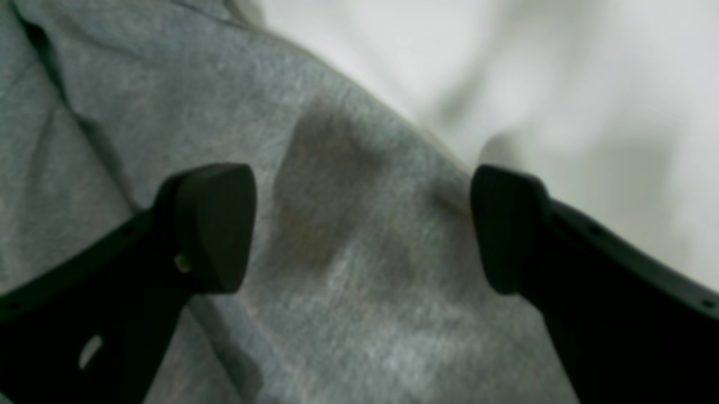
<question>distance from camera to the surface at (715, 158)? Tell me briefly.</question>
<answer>Approximately 13.8 centimeters.</answer>
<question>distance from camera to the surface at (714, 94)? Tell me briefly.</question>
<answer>Approximately 13.8 centimeters.</answer>
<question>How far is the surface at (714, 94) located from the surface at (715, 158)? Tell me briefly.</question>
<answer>Somewhere around 3.0 centimeters.</answer>
